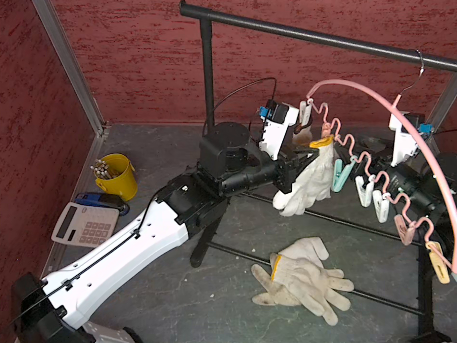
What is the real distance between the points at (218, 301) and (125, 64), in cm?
74.5
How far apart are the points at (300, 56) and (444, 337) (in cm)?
78.0
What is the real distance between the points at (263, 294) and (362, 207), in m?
0.38
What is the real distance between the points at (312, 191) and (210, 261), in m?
0.36
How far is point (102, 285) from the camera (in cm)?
42.8
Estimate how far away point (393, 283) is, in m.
0.89
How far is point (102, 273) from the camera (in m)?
0.43
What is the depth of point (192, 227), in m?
0.50
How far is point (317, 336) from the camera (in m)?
0.81
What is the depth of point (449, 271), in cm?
52.0
